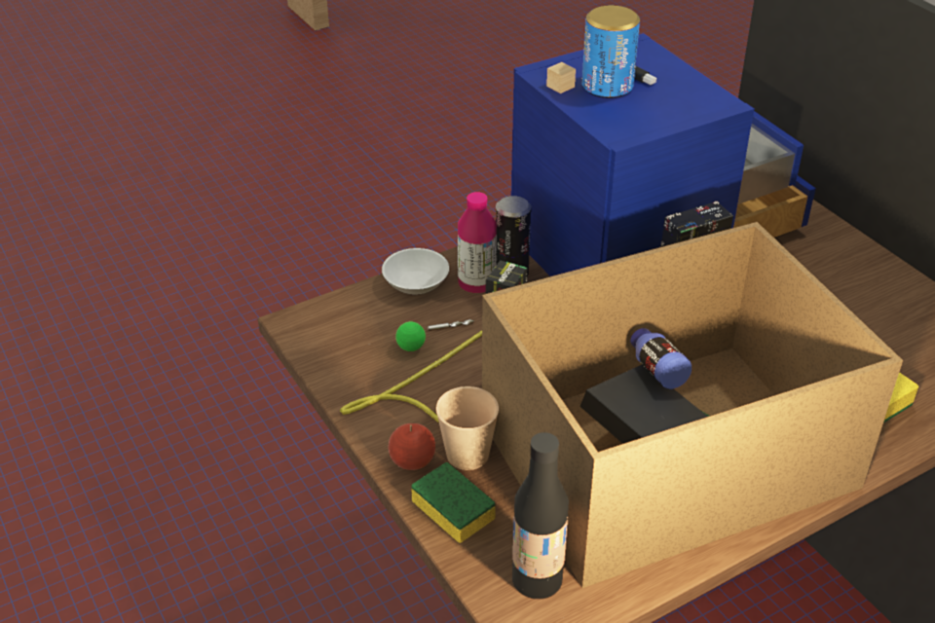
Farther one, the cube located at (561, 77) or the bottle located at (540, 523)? The cube.
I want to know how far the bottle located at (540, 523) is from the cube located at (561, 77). 2.2 feet.
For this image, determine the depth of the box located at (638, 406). 4.8 feet.
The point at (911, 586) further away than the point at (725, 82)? No.
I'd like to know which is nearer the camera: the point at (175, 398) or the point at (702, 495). The point at (702, 495).
